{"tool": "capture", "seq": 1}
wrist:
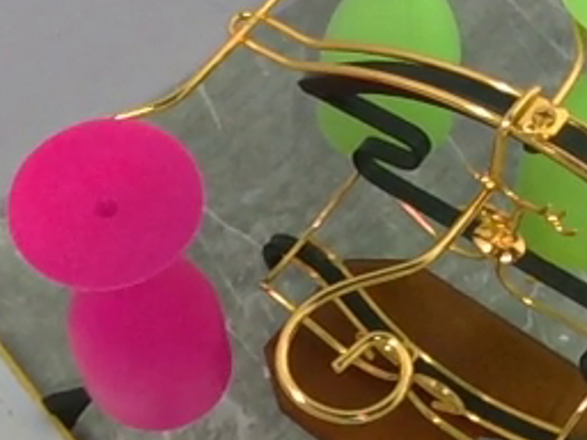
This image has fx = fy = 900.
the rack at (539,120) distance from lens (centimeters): 32
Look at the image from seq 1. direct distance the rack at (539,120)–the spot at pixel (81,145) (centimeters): 17
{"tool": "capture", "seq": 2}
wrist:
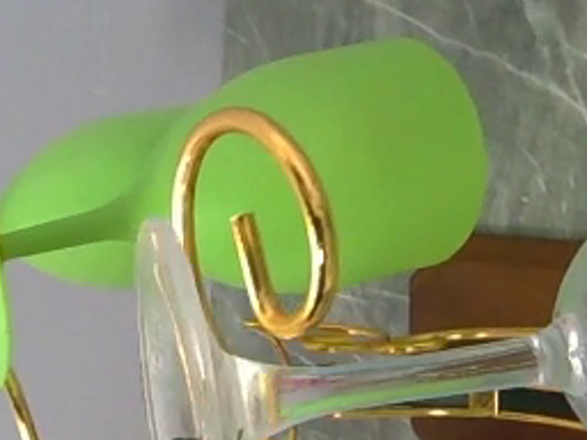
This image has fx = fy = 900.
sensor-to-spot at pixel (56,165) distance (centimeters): 38
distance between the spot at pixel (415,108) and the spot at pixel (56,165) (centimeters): 16
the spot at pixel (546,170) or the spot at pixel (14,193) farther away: spot at pixel (546,170)
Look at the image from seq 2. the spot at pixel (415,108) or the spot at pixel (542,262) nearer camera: spot at pixel (415,108)
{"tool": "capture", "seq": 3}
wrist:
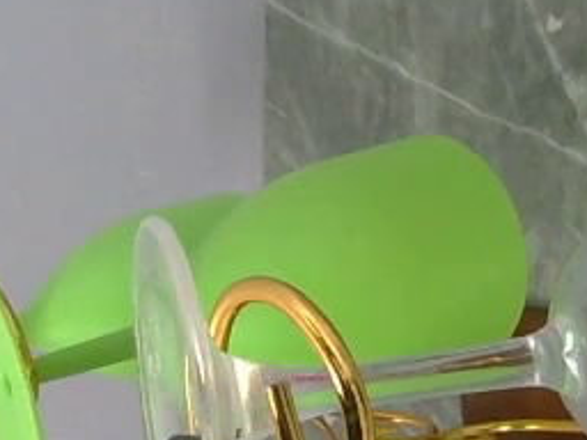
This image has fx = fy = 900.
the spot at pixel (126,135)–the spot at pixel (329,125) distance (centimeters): 13
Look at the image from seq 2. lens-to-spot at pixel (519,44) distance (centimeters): 44
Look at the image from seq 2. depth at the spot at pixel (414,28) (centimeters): 50
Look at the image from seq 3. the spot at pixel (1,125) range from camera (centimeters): 56
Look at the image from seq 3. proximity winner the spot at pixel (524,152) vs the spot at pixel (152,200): spot at pixel (524,152)
